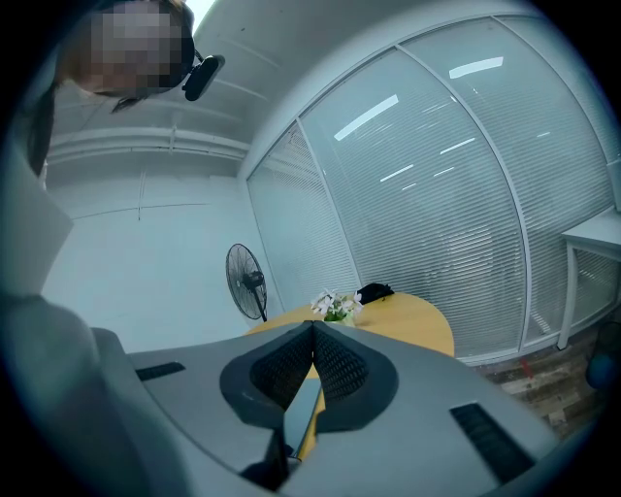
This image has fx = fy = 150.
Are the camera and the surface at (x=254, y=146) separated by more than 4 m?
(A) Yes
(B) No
B
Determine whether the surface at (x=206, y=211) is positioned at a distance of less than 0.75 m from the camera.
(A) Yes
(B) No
B
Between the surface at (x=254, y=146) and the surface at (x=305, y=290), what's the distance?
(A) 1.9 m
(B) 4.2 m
A
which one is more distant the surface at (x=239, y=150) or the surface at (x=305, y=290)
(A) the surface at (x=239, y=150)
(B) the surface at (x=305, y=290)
A
